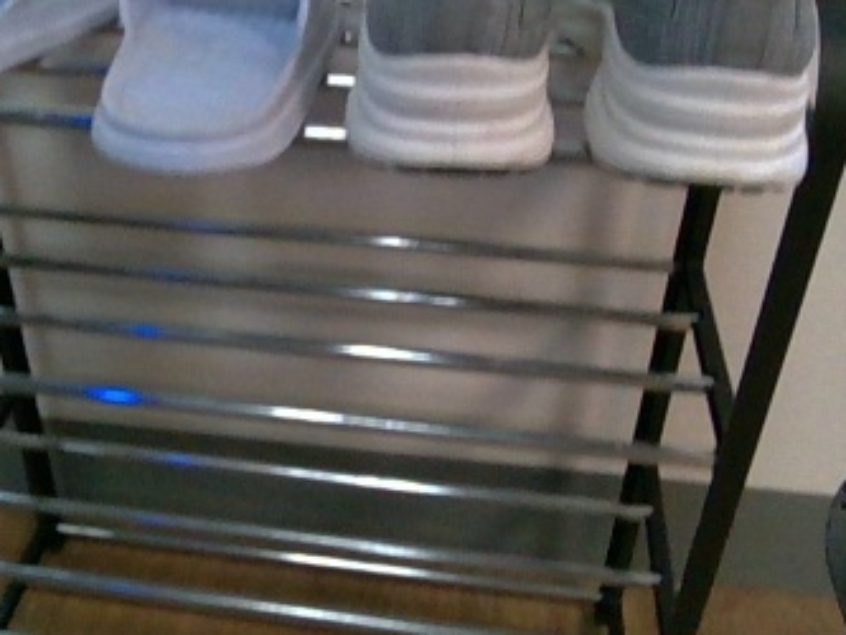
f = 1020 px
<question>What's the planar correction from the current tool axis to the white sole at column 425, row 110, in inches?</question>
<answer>Go 1.1 in right and 2.6 in down.</answer>
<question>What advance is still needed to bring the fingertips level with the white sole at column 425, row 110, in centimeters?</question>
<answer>Roughly 27.7 cm ahead of the tips.</answer>
